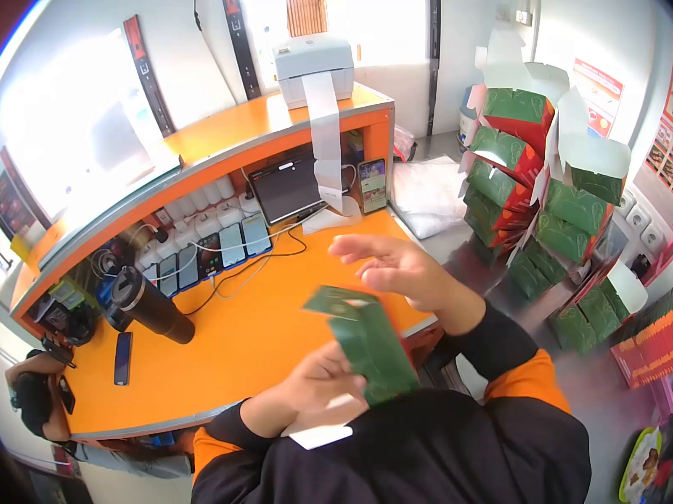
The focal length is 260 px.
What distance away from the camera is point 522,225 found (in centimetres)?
49.1

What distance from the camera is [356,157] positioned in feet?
2.68

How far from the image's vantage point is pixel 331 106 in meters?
0.48

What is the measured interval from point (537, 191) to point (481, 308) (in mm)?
255

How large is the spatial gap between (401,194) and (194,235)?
661mm

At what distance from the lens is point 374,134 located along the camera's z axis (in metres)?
0.57

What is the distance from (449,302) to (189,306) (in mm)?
627

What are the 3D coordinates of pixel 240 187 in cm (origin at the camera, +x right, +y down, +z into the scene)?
(-33.0, -22.0, 82.8)

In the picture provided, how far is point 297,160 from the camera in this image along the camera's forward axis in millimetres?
703

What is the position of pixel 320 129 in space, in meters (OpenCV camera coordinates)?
(-0.036, -0.259, 0.504)

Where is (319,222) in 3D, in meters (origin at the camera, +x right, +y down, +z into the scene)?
(-0.045, -0.081, 0.703)

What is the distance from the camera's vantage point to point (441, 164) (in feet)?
2.63

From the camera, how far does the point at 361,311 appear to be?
0.765ft

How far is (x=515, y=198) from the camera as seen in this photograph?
0.41m

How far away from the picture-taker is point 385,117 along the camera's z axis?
537 mm

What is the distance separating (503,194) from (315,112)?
409 mm

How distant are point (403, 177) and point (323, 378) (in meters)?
0.68
